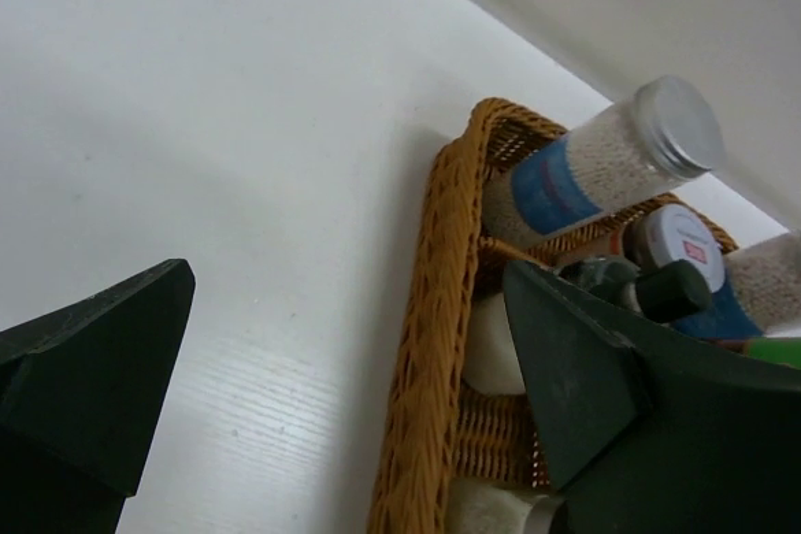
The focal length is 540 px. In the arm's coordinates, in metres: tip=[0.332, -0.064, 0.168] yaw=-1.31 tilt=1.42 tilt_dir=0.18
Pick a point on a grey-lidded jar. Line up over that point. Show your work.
Grey-lidded jar: pixel (656, 140)
Where the gripper would land: (201, 379)
Gap right in the picture ≈ 0.178 m
Gap up in the picture ≈ 0.110 m
Picture right, in the arm's axes = (cos(yaw), sin(yaw)) = (cos(-1.31), sin(-1.31)) = (0.258, -0.966)
Picture up, in the arm's axes = (-sin(yaw), cos(yaw)) = (0.966, 0.258)
Move = gap right × picture right + gap up × picture up = 0.178 × (0.258, -0.966) + 0.110 × (0.966, 0.258) = (0.152, -0.144) m
New position = tip + move = (0.332, -0.064) + (0.152, -0.144) = (0.484, -0.208) m
Length of the move = √(0.152² + (-0.144)²) = 0.209 m
Already lined up (within 0.02 m)? 0.209 ≥ 0.02, so no
